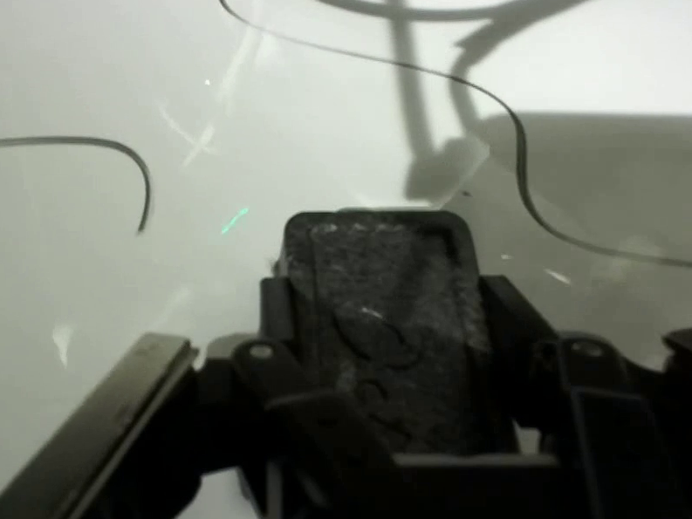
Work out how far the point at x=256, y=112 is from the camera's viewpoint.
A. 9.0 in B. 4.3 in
A
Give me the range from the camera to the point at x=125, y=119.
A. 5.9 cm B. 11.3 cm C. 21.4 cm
C
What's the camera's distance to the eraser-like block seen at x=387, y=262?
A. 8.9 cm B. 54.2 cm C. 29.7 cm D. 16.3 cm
D
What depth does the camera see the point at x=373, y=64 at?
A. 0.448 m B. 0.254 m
B
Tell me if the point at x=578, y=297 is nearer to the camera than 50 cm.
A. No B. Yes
B
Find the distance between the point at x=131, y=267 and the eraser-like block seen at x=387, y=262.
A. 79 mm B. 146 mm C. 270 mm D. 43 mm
A
